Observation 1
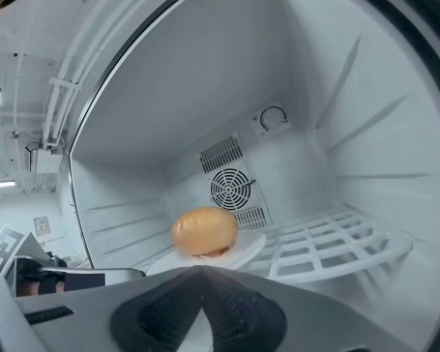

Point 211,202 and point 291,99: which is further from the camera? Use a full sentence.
Of point 211,202 and point 291,99, the camera is farther from point 211,202.

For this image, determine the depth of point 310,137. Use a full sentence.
In this image, the depth of point 310,137 is roughly 0.223 m.

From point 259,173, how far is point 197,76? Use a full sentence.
A string stretched from point 259,173 to point 197,76 would measure 0.181 m.

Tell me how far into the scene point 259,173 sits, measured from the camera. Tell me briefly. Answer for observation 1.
Point 259,173 has a depth from the camera of 0.262 m.

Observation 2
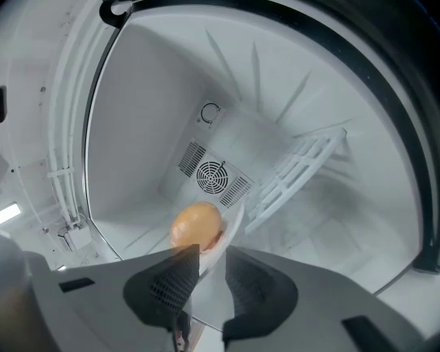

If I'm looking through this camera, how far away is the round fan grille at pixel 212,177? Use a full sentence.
The distance between the camera and the round fan grille at pixel 212,177 comes out to 0.299 m.

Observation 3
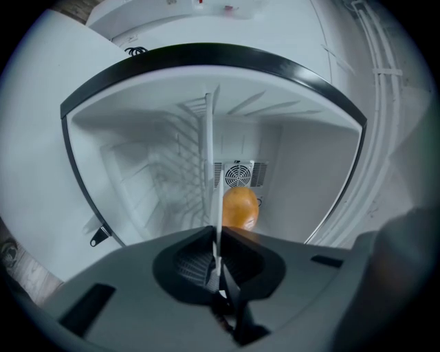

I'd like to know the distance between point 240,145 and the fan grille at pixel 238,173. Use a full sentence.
A string stretched from point 240,145 to the fan grille at pixel 238,173 would measure 0.085 m.

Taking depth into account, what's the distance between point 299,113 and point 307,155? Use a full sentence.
In the real scene, point 299,113 and point 307,155 are separated by 0.127 m, point to point.

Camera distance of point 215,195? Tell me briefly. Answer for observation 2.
Point 215,195 has a depth from the camera of 0.308 m.

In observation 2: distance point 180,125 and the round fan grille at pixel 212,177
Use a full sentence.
A string stretched from point 180,125 to the round fan grille at pixel 212,177 would measure 0.147 m.

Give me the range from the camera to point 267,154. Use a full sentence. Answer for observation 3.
The distance between the camera and point 267,154 comes out to 0.300 m.

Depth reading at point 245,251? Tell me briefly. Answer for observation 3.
The depth of point 245,251 is 0.068 m.

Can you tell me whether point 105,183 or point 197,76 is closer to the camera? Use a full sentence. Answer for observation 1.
Of point 105,183 and point 197,76, the one in front from the camera's view is point 197,76.

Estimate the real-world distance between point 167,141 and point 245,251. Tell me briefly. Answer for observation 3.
The estimated distance from point 245,251 to point 167,141 is 0.290 m.

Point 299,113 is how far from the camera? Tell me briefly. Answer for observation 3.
The z-distance from the camera to point 299,113 is 0.118 m.

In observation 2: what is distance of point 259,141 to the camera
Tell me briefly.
From the lens, point 259,141 is about 0.249 m away.

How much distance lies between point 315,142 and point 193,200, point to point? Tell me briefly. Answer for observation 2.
The Euclidean distance from point 315,142 to point 193,200 measures 0.303 m.

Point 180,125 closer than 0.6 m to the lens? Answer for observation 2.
Yes

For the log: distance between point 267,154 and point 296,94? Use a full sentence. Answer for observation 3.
The segment joining point 267,154 and point 296,94 has a length of 0.251 m.

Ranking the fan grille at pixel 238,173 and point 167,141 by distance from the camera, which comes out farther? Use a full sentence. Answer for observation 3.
Between point 167,141 and the fan grille at pixel 238,173, the one that lies farther from the camera is the fan grille at pixel 238,173.

